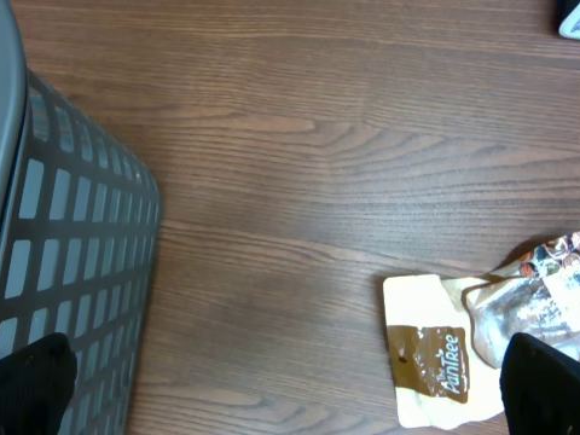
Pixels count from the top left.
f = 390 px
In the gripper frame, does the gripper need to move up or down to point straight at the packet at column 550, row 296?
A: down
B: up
A
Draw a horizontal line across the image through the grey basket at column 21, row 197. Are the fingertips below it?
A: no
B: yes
B
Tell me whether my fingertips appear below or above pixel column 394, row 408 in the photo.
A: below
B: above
B
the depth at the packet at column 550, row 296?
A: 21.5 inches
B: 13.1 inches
B
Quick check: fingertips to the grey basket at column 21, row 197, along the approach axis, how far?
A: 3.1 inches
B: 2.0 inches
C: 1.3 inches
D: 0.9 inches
A
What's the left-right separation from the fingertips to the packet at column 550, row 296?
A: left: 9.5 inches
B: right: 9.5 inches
B
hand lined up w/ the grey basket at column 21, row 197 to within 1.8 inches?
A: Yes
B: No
B
